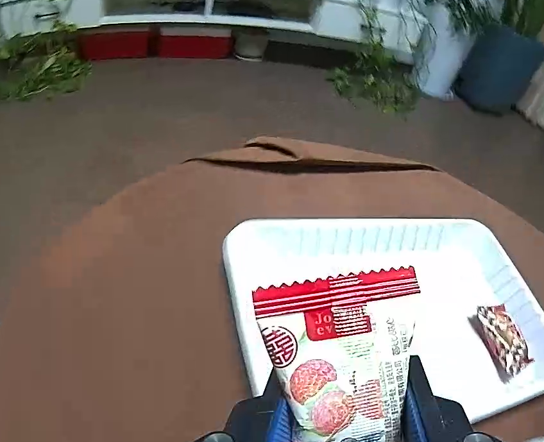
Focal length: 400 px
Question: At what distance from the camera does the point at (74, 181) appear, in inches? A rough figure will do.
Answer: It's roughly 50 inches from the lens.

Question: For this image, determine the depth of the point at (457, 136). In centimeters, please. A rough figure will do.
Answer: About 197 centimeters.

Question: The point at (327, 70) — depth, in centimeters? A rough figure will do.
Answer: Approximately 223 centimeters.

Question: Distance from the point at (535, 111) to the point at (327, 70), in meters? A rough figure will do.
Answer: approx 1.66 meters

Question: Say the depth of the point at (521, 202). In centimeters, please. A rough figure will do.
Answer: It's about 163 centimeters away.

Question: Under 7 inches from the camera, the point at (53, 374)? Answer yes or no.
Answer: no

